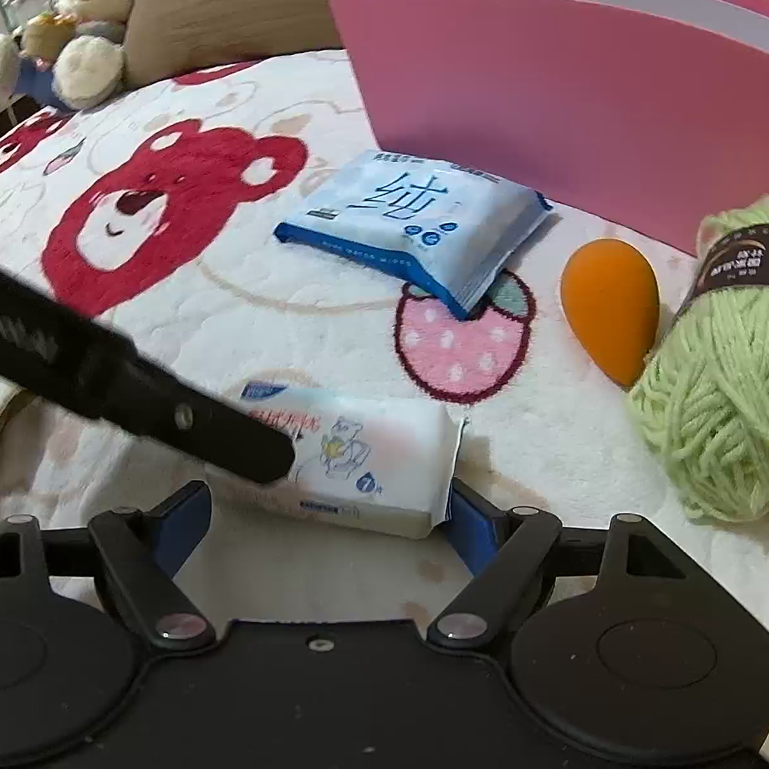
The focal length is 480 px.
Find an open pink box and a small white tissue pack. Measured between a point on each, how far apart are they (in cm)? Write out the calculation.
Open pink box: at (579, 98), depth ≈ 15.1 cm
Small white tissue pack: at (375, 462), depth ≈ 13.9 cm
Offset in the image plane ≈ 17.0 cm
Depth offset = 15.1 − 13.9 = 1.2 cm
Straight-line distance = √(offset in the image plane² + depth offset²) = √(17.0² + 1.2²) = 17.0 cm
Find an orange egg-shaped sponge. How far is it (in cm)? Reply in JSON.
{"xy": [610, 309], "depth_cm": 13.7}
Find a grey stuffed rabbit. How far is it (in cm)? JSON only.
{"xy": [100, 8], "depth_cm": 54.9}
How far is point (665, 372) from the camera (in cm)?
11.3
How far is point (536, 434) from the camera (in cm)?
14.7
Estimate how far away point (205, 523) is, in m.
0.130
